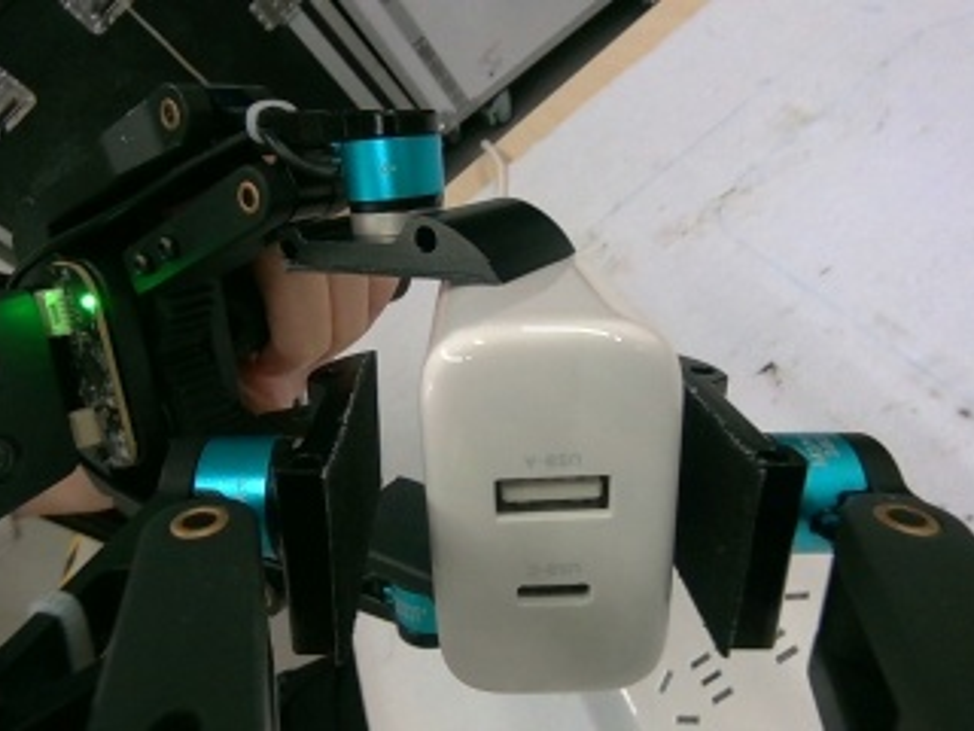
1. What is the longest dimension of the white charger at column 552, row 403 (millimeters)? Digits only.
56
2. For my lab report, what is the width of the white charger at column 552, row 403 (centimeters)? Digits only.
2.9
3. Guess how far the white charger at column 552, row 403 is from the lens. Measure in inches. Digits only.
2.8
